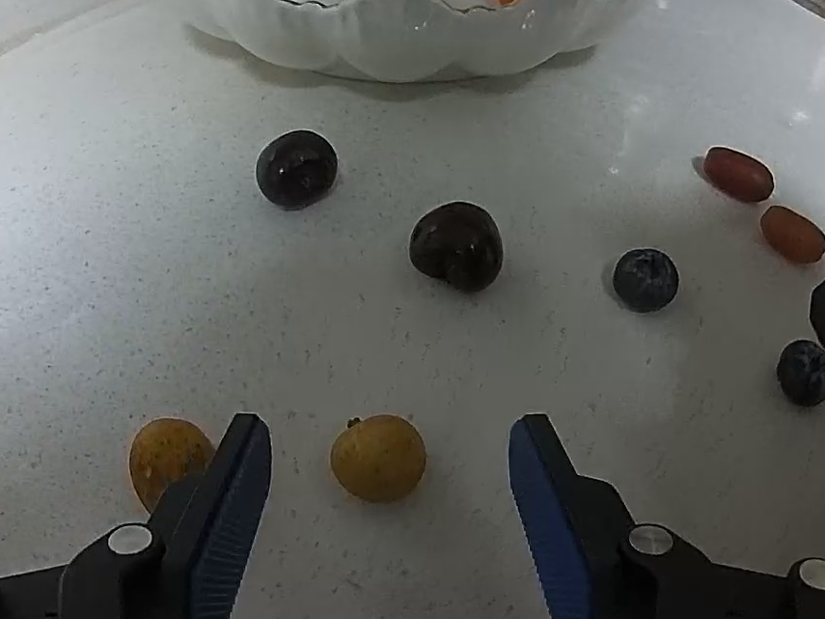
Find which of the white scalloped bowl at column 263, row 0 and the yellow fruit at column 376, row 458 lies farther from the camera. -> Farther: the white scalloped bowl
What's the actual width across the yellow fruit at column 376, row 458? No need to be exact. -> It's about 2 cm across.
